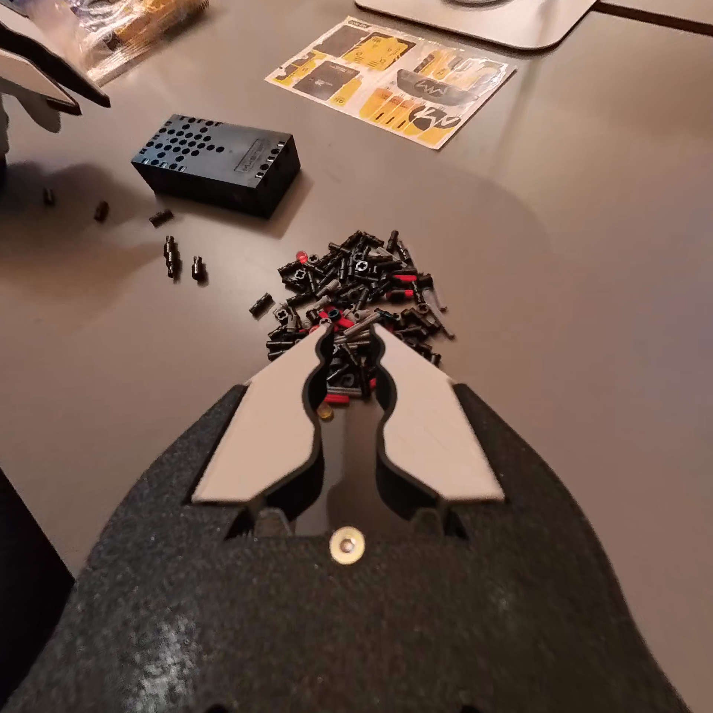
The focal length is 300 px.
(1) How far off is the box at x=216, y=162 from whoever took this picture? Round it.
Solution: 21 cm
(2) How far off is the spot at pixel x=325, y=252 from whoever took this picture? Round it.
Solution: 20 cm
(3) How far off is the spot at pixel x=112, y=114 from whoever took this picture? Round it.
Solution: 28 cm
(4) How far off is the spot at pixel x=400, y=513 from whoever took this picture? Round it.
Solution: 8 cm
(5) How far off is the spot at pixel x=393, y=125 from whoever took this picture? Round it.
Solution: 25 cm
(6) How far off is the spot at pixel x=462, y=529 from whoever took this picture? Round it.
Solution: 6 cm
